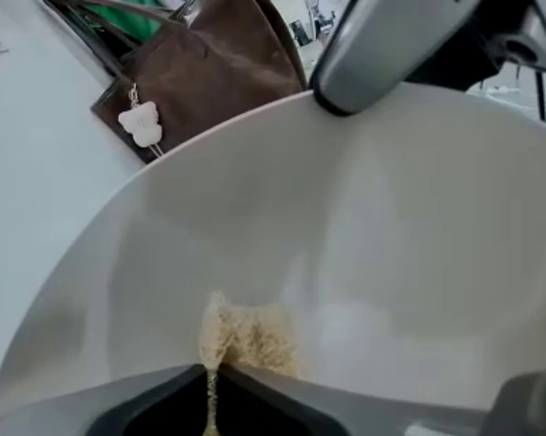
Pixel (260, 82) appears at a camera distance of 32.8 centimeters.
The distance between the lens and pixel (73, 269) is 6.9 centimeters.
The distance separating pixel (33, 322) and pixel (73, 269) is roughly 3.2 centimeters.
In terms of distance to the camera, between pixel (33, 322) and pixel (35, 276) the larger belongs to pixel (35, 276).
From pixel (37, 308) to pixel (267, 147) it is 13.2 centimeters.
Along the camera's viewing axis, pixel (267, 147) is 10.6 centimeters out.
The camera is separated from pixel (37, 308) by 5.2 centimeters.
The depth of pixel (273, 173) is 11.3 centimeters.
